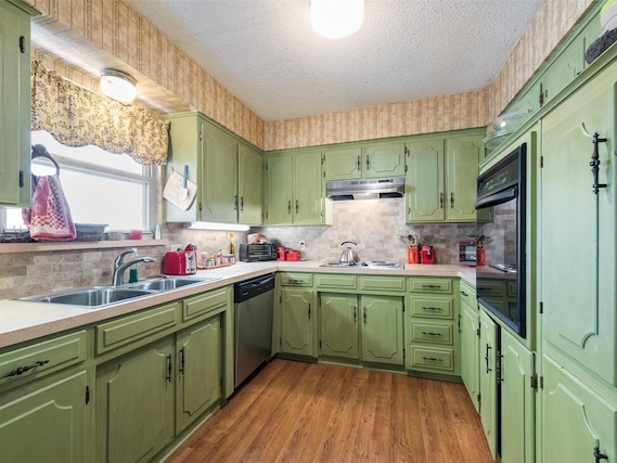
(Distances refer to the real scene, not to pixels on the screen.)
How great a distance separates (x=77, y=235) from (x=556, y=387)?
2.28m

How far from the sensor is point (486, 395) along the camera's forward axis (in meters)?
1.56

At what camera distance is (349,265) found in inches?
116

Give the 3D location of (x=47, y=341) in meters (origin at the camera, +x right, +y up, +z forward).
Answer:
(-0.91, -0.38, 1.02)

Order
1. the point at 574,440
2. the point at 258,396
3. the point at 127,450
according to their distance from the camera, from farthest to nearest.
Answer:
1. the point at 258,396
2. the point at 127,450
3. the point at 574,440

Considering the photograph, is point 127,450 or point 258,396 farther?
point 258,396

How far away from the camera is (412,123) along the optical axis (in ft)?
9.21

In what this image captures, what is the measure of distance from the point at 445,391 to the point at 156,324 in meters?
2.13

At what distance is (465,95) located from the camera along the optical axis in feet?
8.71

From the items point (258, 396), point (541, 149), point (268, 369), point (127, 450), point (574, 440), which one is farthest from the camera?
point (268, 369)

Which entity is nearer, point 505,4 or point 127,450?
point 127,450

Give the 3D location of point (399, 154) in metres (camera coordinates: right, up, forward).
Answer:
(0.92, 0.78, 2.87)

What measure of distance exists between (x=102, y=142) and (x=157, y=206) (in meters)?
0.63

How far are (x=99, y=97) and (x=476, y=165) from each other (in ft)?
9.85

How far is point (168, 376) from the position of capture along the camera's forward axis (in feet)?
5.11

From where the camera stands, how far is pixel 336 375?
2.48 meters

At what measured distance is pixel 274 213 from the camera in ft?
10.9

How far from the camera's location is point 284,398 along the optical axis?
213 centimetres

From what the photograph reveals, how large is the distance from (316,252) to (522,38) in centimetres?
254

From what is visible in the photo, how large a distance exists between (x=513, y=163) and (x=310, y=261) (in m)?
2.35

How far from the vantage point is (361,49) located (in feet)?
6.59

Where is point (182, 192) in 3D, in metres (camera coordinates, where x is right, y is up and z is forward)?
(-0.99, 0.31, 2.29)
